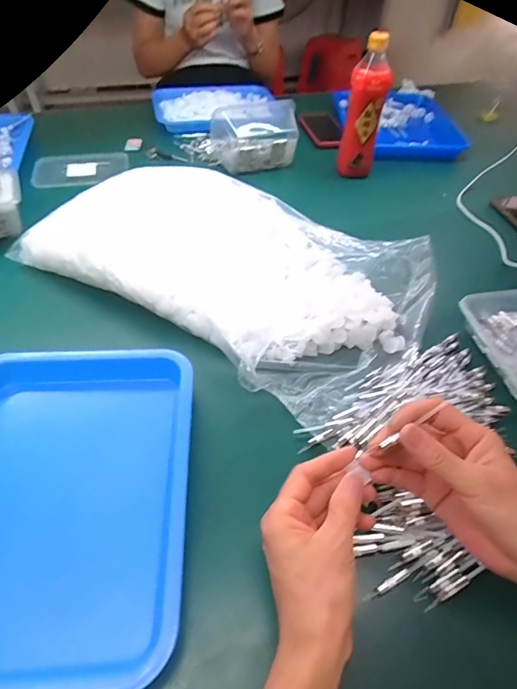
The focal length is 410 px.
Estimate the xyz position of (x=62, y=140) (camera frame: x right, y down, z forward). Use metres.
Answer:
(-0.576, -0.601, 1.202)

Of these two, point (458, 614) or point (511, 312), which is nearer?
point (458, 614)

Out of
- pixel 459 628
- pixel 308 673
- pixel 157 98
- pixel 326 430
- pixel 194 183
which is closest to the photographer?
pixel 308 673

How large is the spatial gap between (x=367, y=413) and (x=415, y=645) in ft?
0.621

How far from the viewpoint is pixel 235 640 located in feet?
0.981

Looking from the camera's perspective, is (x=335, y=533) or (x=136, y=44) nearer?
(x=335, y=533)

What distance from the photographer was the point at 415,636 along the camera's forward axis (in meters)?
0.299

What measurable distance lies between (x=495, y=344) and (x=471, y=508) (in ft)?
0.850

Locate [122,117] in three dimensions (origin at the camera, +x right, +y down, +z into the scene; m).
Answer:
(-0.388, -0.647, 1.165)

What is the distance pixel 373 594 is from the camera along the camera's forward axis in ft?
1.019

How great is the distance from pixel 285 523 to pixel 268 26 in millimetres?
1456

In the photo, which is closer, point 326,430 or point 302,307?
point 326,430

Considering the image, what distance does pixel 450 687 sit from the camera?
11.27 inches

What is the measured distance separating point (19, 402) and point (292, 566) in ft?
1.048

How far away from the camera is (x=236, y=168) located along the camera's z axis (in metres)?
0.790

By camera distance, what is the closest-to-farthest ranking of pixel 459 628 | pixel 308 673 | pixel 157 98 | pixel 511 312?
pixel 308 673
pixel 459 628
pixel 511 312
pixel 157 98

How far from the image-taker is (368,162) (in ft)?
2.611

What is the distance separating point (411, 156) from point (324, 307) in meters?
0.646

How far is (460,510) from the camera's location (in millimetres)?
279

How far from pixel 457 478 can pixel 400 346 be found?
0.231 metres

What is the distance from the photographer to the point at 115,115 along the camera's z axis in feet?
3.823

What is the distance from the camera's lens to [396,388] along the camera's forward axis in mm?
426

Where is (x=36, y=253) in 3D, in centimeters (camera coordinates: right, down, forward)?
(-29.1, -11.9, 53.6)
